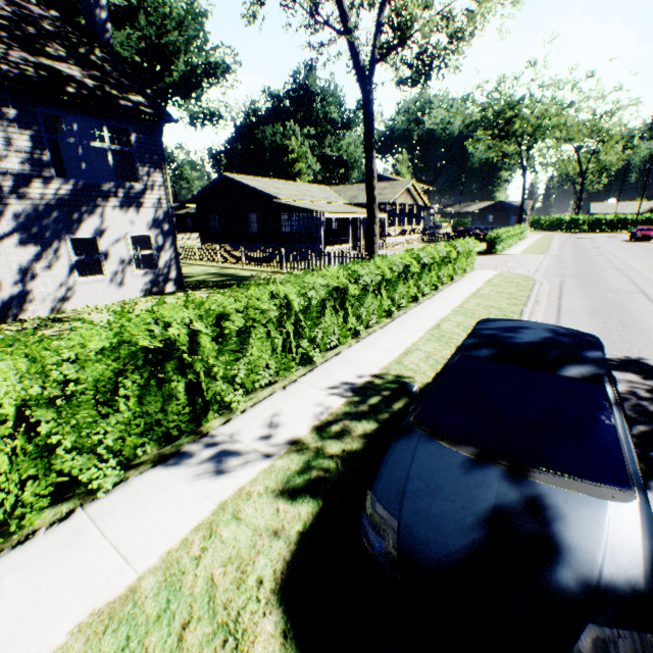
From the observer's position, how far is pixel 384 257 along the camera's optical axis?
10508mm

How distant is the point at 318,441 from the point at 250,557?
66.6 inches

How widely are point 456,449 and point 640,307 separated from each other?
12652mm

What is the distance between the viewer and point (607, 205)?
240 feet

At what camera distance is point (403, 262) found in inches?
400

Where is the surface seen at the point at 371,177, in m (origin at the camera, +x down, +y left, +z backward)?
(-7.18, -2.18, -15.68)

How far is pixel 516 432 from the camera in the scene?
108 inches

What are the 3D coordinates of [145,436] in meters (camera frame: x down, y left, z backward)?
(1.33, 2.19, -3.95)

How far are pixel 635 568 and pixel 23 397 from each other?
15.7ft

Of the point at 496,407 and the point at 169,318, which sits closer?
the point at 496,407

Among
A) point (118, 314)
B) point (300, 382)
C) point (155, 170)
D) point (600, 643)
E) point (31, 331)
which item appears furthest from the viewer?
point (155, 170)

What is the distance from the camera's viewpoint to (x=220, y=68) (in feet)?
146

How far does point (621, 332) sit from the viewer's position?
28.6 ft

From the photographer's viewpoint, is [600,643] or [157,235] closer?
[600,643]

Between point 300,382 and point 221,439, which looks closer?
point 221,439

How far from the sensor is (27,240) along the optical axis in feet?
34.0

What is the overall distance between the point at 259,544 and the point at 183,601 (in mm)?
696

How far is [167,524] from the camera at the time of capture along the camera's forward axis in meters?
3.23

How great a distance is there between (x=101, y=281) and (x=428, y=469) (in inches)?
540

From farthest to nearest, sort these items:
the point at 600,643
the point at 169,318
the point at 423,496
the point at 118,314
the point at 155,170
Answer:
1. the point at 155,170
2. the point at 169,318
3. the point at 118,314
4. the point at 423,496
5. the point at 600,643

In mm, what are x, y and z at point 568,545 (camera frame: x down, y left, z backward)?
(1356, -1502, -2023)

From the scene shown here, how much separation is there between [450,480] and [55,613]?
3.20 meters

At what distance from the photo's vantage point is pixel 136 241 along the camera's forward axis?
1334 cm
